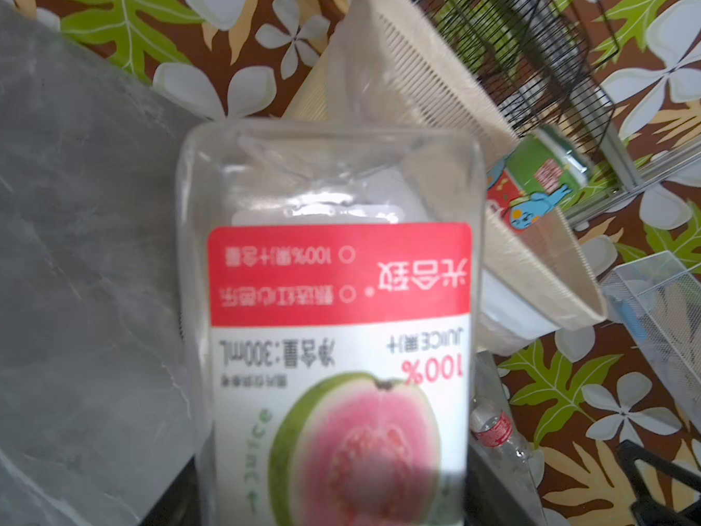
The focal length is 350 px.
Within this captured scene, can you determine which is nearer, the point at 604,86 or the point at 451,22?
the point at 451,22

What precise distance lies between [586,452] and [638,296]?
0.303 m

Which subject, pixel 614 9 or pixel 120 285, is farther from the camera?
pixel 614 9

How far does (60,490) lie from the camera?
234 mm

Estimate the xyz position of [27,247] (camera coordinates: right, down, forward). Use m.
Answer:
(-0.271, -0.012, 0.279)

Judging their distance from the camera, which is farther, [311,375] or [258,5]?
[258,5]

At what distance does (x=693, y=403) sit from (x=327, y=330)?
0.709 meters

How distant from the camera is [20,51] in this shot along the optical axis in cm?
34.7

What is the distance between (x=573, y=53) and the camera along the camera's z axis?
1.614 ft

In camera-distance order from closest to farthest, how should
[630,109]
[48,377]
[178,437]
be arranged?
[48,377]
[178,437]
[630,109]

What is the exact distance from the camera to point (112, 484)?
255 millimetres

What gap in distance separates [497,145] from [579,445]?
642mm

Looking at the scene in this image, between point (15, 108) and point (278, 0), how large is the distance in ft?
1.003

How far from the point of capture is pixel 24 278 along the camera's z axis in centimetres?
26.9

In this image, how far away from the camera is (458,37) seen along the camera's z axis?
0.490 metres

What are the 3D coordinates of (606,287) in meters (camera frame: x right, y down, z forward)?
(0.456, 0.040, 0.650)

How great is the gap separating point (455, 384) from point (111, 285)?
34.6 centimetres

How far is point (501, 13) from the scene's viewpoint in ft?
1.511

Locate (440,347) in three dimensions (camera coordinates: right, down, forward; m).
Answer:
(0.015, 0.014, 0.061)

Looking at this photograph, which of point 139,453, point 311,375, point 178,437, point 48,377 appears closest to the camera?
point 311,375

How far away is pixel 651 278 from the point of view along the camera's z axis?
2.209 ft

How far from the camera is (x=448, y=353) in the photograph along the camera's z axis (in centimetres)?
6.2

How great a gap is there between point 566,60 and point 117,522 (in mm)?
690
